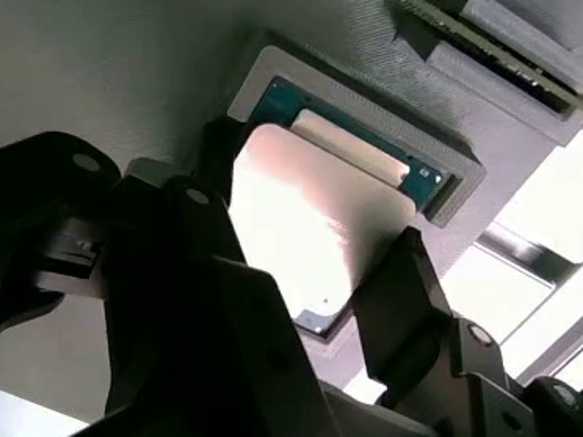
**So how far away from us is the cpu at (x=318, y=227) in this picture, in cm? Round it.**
15 centimeters

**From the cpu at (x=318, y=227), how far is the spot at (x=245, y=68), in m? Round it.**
0.04 meters

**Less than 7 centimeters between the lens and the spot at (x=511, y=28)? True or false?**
false

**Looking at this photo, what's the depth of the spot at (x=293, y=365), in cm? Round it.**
8 centimeters

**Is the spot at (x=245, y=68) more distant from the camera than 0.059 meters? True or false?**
true

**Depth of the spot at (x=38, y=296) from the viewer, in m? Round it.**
0.11 meters

